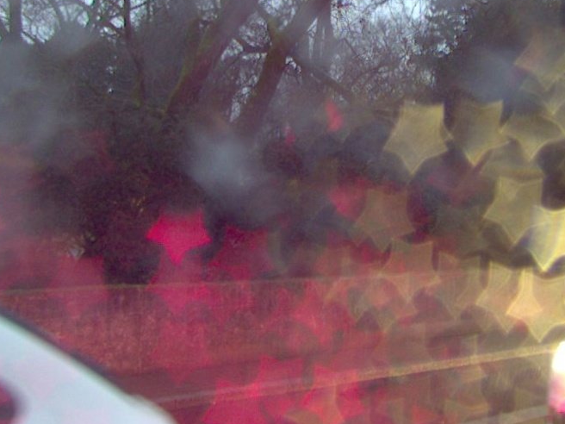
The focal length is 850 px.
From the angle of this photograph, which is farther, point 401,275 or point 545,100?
point 545,100

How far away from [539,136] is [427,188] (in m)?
3.11

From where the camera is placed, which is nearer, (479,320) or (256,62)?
(479,320)

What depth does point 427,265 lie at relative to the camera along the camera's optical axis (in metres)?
12.6

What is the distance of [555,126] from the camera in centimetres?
1479

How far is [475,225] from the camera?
45.6ft

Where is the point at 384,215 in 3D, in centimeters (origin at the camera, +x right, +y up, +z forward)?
(141, -4, 1178)

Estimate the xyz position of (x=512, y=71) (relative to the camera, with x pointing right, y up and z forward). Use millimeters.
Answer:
(3989, 2327, 14949)

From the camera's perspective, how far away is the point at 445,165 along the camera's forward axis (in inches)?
530

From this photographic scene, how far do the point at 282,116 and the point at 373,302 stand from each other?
18.2 m

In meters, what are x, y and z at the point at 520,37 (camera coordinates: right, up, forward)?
(4.47, 3.14, 16.19)

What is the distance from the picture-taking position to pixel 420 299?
34.4ft

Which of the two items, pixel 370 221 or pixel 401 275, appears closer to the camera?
pixel 401 275

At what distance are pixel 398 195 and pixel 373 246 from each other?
2.75ft

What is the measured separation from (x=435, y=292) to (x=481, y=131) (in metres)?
4.30

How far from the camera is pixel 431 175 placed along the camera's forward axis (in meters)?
12.8

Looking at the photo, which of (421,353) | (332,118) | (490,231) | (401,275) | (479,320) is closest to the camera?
(421,353)

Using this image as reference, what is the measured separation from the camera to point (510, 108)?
51.7ft

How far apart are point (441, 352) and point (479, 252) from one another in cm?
517

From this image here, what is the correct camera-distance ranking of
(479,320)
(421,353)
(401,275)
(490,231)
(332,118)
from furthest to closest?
(332,118) → (490,231) → (479,320) → (401,275) → (421,353)

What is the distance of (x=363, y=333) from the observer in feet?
32.2

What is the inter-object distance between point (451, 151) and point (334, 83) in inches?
346

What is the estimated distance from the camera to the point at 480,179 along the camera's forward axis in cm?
1435
